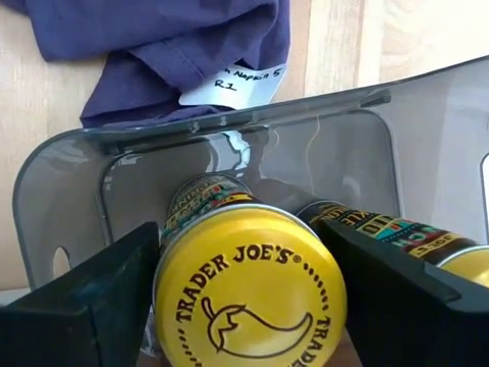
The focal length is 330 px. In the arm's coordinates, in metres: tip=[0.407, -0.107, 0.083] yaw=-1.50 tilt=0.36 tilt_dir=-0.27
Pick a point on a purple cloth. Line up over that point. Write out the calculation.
Purple cloth: at (174, 40)
Going straight down, the gripper lands at: (233, 238)
Gap right in the image ≈ -0.017 m
Gap up in the image ≈ 0.083 m
Image right, in the arm's axes = (cos(yaw), sin(yaw)) = (cos(-1.50), sin(-1.50)) = (0.071, -0.997)
Image up, in the arm's axes = (-sin(yaw), cos(yaw)) = (0.997, 0.071)
Move = gap right × image right + gap up × image up = -0.017 × (0.071, -0.997) + 0.083 × (0.997, 0.071) = (0.082, 0.023) m
Goal = tip + move = (0.407, -0.107) + (0.082, 0.023) = (0.489, -0.084) m
Length of the move = √(0.082² + 0.023²) = 0.085 m
Lined up to begin with (within 0.02 m)? 0.085 ≥ 0.02, so no
